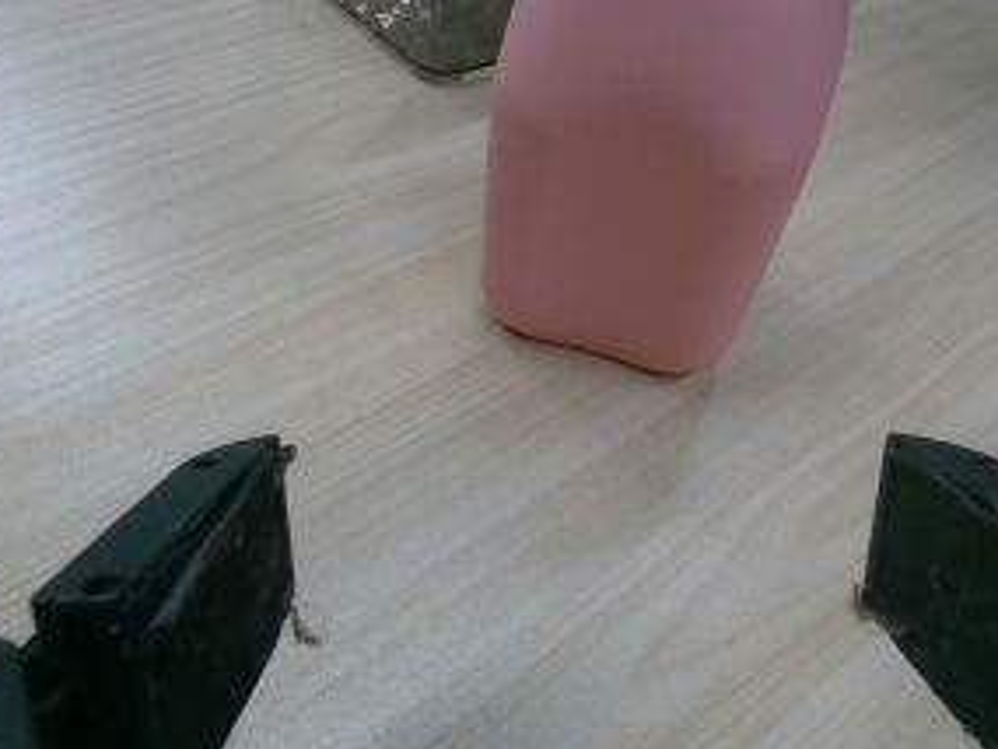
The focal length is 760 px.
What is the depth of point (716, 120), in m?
0.14
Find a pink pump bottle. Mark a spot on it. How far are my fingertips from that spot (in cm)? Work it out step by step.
Where the fingertips would meet: at (586, 470), depth ≈ 11.4 cm
Pink pump bottle: at (663, 96), depth ≈ 14.3 cm
Forward = object depth - fingertip depth = 14.3 - 11.4 = 2.9 cm
Right of the fingertips ≈ 1.7 cm
Down from the fingertips ≈ -6.9 cm
Distance = sqrt(forward^2 + right^2 + down^2) = sqrt(2.9^2 + 1.7^2 + (-6.9)^2) = 7.7 cm
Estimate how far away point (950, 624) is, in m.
0.08
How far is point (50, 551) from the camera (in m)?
0.15
